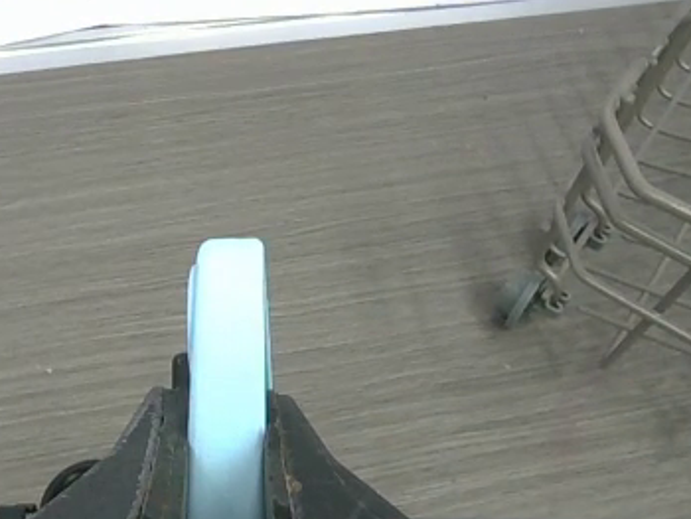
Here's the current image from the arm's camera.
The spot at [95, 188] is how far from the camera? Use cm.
Measured from the camera, the spot at [95, 188] is 45.5 cm away.

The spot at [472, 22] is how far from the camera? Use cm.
Measured from the camera, the spot at [472, 22] is 57.4 cm away.

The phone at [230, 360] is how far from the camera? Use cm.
Measured from the camera, the phone at [230, 360] is 11.9 cm away.

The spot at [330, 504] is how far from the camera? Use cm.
Measured from the camera, the spot at [330, 504] is 8.9 cm away.

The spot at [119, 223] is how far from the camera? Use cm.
Measured from the camera, the spot at [119, 223] is 44.2 cm away.

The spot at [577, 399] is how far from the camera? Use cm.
Measured from the camera, the spot at [577, 399] is 41.3 cm away.

